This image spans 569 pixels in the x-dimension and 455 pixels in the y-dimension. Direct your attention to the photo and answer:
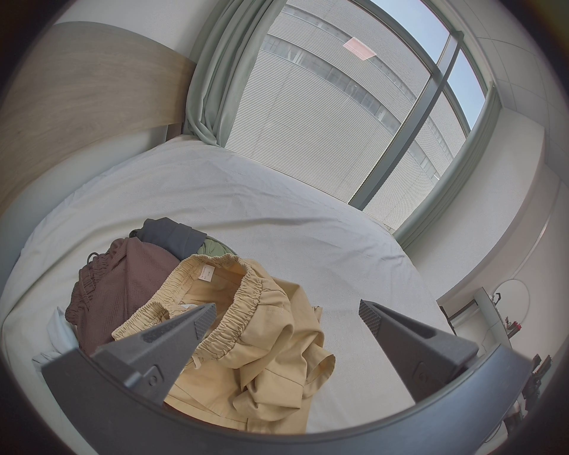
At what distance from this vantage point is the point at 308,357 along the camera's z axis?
21.3 cm

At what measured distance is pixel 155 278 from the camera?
0.621 feet

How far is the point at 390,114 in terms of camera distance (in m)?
0.97

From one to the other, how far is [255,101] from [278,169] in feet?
1.81

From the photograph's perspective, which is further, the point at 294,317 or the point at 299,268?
the point at 299,268

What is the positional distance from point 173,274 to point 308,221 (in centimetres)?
56.1

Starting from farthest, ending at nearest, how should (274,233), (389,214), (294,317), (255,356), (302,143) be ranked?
1. (389,214)
2. (302,143)
3. (274,233)
4. (294,317)
5. (255,356)

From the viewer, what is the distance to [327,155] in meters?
1.19

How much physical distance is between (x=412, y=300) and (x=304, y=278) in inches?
26.03

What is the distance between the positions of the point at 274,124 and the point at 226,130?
1.140ft

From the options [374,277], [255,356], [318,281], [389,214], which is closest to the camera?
[255,356]

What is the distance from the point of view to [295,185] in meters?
1.02

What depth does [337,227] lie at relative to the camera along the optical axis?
2.616 ft

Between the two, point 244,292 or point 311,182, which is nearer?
point 244,292

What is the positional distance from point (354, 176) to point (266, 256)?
128.8 centimetres

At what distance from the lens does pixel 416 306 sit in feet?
1.87

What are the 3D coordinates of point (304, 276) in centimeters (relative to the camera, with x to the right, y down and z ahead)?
(5.8, 14.0, 42.3)

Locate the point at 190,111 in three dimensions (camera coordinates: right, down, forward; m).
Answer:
(-0.551, -0.682, 0.676)

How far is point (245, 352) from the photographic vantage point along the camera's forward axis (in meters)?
0.14

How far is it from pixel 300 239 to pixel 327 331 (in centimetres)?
31.2

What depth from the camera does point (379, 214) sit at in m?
1.49

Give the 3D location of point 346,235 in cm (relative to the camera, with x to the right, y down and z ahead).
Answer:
(32.3, 4.1, 76.8)

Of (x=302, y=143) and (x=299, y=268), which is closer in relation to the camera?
(x=299, y=268)
